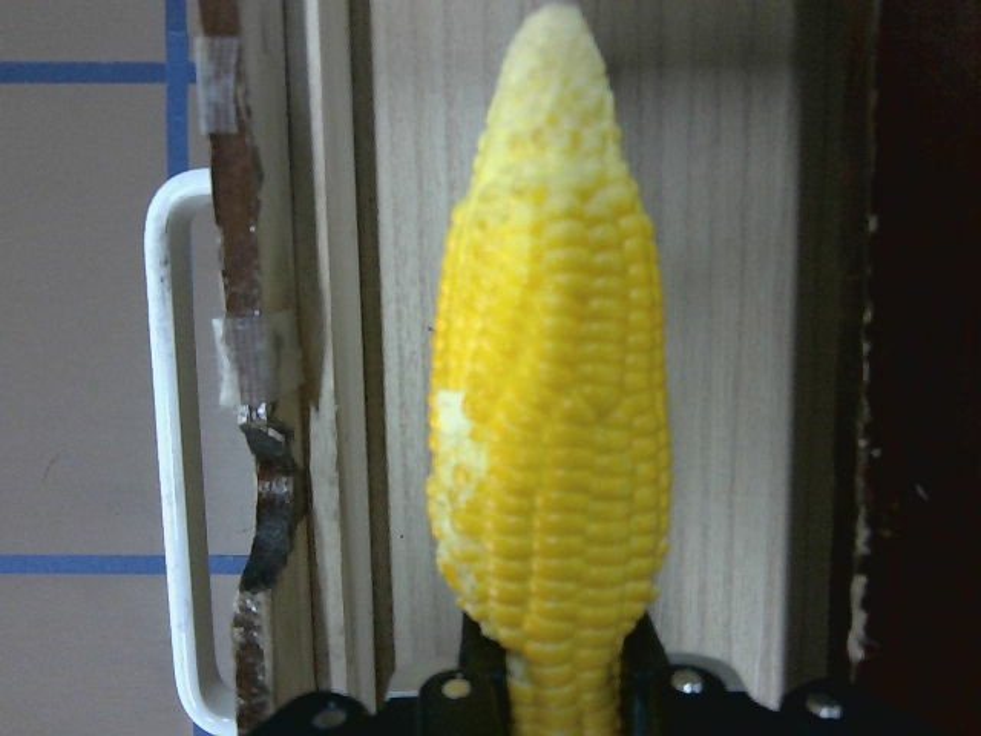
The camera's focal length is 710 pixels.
<question>From the fingertips, how far forward (along the gripper axis) is the handle, in cm? No need to be exact.</question>
<answer>5 centimetres</answer>
<question>is the handle on the gripper's right side</question>
<answer>no</answer>
<question>Estimate the vertical offset, in the end effector's frame, from the end-effector axis to the handle. Measure in cm. No need to be exact.</question>
<answer>up: 10 centimetres</answer>
